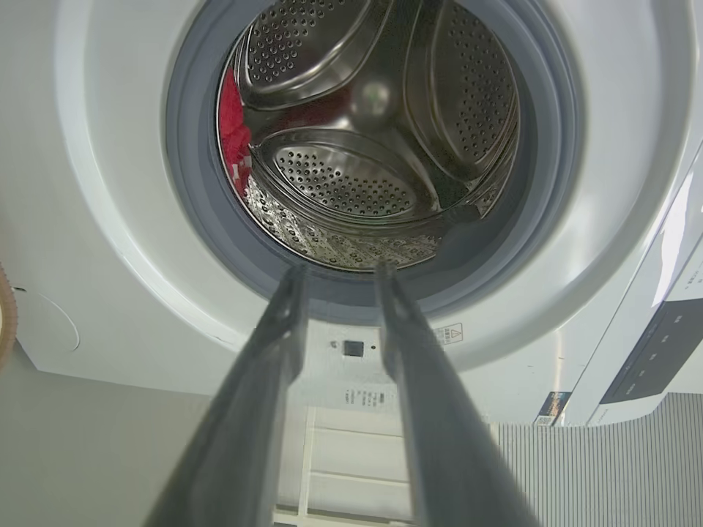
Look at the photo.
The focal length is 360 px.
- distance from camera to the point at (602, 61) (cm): 25.0
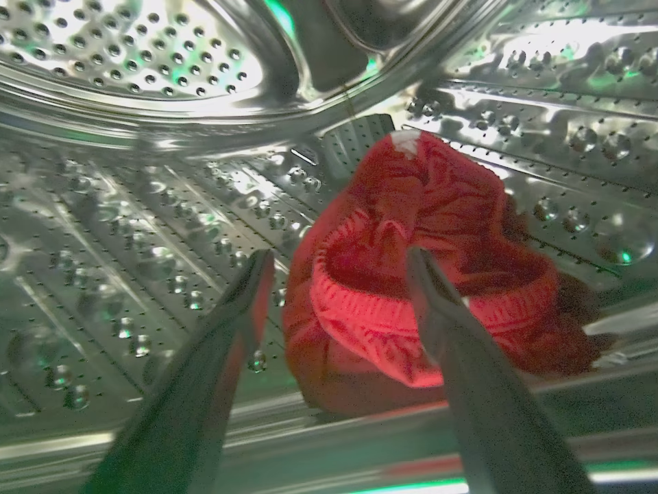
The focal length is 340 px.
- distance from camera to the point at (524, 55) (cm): 22.0
